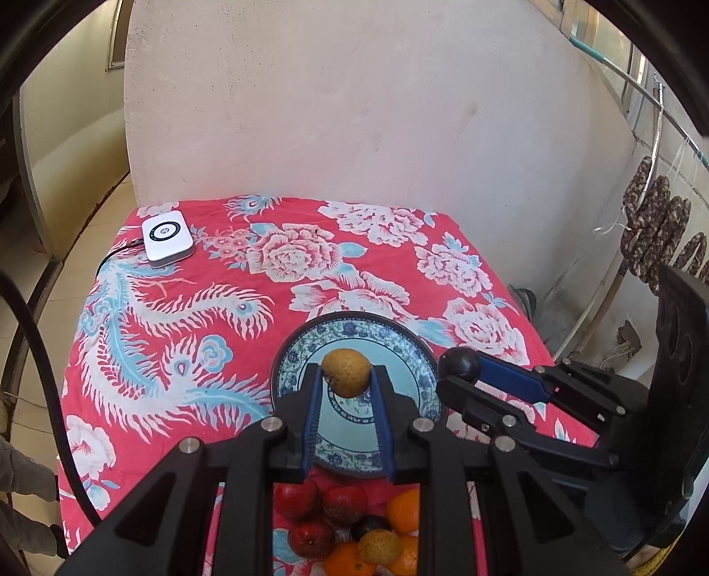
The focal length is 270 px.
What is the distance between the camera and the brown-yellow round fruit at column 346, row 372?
11.7 centimeters
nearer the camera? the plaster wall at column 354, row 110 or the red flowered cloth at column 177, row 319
the red flowered cloth
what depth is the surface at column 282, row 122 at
29.9 centimeters
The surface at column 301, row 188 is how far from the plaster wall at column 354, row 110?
14.5 centimeters
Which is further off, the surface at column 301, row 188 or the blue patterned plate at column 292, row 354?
the surface at column 301, row 188
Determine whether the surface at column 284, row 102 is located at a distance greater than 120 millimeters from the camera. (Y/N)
Y
